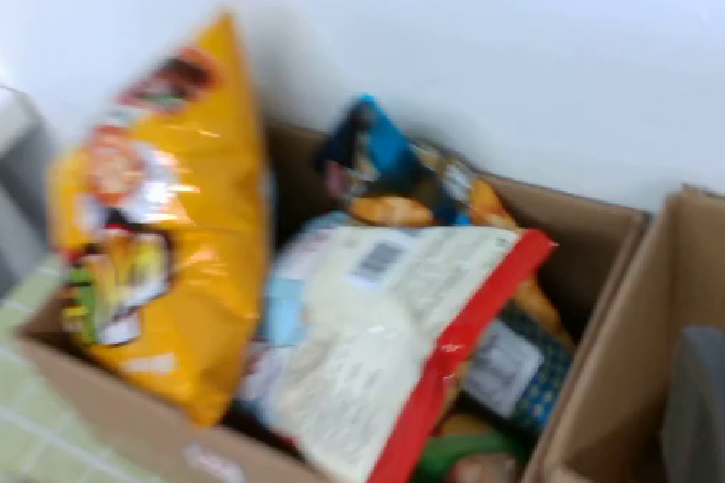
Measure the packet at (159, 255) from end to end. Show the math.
Actual size ≈ 19.4 cm
Opposite edges: (155, 69), (163, 397)
Apparent size = sqrt((163 - 155)^2 + (397 - 69)^2) = 328 px
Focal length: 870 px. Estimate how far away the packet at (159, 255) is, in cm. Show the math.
Distance = focal length * actual size / apparent size = 870 * 19.4 / 328 = 51.5 cm
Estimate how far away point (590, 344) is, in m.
0.43
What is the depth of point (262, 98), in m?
0.63
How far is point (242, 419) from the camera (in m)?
0.48
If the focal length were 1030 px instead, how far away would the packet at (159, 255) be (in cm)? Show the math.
Distance = focal length * actual size / apparent size = 1030 * 19.4 / 328 = 60.9 cm
